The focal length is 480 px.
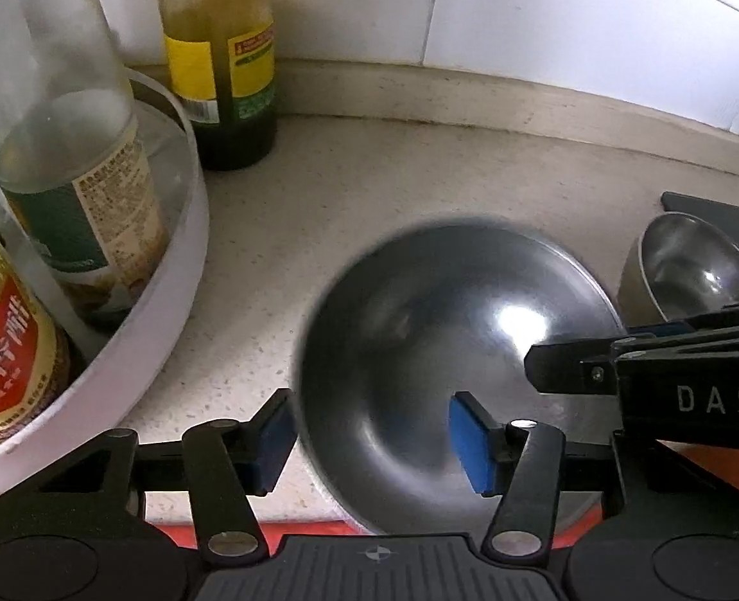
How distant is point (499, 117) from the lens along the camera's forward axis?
1.161 feet

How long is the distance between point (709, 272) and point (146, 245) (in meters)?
0.31

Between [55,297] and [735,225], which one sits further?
[735,225]

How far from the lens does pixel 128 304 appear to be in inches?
7.64

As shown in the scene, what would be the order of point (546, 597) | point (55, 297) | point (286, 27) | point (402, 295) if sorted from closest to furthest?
point (546, 597) < point (402, 295) < point (55, 297) < point (286, 27)

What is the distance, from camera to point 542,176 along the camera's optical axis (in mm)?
337

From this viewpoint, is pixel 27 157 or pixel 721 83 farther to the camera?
pixel 721 83

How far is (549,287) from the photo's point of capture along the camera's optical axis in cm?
16.2

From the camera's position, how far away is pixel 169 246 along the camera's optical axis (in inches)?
7.71

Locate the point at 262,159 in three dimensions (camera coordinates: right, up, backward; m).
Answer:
(-0.074, 0.097, -0.317)

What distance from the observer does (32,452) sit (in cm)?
15.6

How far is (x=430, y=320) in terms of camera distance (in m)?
0.17

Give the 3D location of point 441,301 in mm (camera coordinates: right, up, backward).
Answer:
(25, 0, -167)

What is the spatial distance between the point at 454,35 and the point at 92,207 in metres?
0.28

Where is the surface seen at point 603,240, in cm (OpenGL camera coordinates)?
(16.5, 4.2, -30.8)

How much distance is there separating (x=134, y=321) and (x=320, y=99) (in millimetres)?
231

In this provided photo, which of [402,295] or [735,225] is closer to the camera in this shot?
[402,295]

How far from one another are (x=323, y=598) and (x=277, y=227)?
25.4 centimetres

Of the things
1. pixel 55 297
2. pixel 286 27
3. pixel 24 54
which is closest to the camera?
pixel 24 54

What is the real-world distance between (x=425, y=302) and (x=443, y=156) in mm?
205

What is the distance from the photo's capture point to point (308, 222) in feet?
0.95

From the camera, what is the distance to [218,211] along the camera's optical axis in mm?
289

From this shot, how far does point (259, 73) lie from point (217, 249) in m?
0.11
